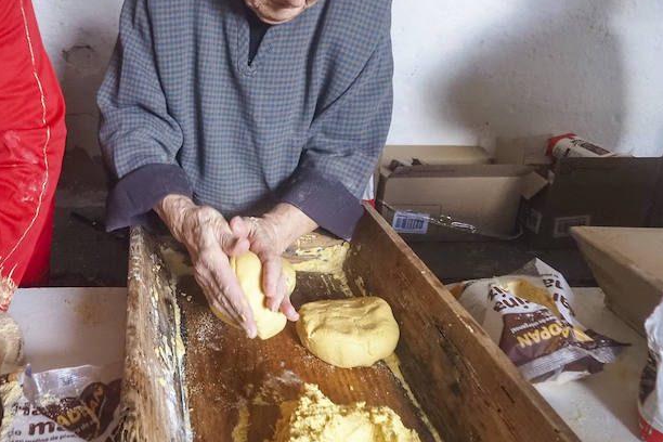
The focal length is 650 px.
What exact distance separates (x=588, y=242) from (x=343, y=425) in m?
0.72

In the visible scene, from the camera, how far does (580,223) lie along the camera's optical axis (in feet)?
10.9

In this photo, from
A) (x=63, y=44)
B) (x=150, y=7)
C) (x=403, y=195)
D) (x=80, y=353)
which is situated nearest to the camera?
(x=80, y=353)

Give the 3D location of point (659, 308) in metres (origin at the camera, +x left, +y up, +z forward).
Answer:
(-0.49, -0.12, 1.17)

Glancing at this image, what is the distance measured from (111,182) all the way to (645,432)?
3.85 ft

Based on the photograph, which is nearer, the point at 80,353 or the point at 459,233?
the point at 80,353

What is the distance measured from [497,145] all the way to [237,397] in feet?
8.23

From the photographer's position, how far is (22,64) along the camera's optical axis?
1.30 m

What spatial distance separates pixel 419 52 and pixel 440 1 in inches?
9.4

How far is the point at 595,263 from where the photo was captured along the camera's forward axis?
1.53 meters

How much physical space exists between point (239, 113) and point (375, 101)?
1.12 feet

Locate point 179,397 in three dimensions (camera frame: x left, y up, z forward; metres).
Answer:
(0.28, -0.31, 1.16)

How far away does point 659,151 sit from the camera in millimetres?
3702

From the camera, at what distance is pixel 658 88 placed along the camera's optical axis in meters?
3.53

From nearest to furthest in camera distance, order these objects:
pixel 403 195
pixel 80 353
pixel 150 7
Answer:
pixel 80 353 < pixel 150 7 < pixel 403 195

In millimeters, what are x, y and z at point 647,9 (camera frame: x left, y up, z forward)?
(-1413, 1006, 3301)

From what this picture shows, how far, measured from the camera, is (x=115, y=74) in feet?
5.14

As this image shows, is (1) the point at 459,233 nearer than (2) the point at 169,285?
No

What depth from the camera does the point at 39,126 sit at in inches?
53.2

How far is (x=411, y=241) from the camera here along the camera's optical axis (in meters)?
3.19

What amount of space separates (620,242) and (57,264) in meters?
2.22

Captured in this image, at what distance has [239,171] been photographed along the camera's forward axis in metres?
1.67

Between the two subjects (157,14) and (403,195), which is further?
(403,195)
